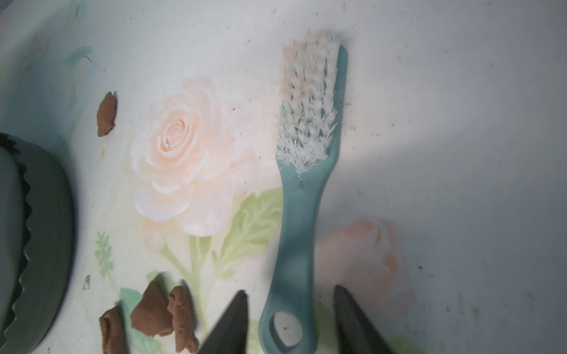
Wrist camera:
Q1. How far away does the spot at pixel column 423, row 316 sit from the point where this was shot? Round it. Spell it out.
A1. Nine centimetres.

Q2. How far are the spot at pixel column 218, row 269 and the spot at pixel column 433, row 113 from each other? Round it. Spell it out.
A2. Fourteen centimetres.

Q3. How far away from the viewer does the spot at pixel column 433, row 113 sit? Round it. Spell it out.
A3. Nine centimetres.

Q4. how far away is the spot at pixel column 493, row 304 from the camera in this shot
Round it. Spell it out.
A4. Eight centimetres.

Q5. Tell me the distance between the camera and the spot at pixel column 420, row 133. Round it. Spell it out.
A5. Nine centimetres.

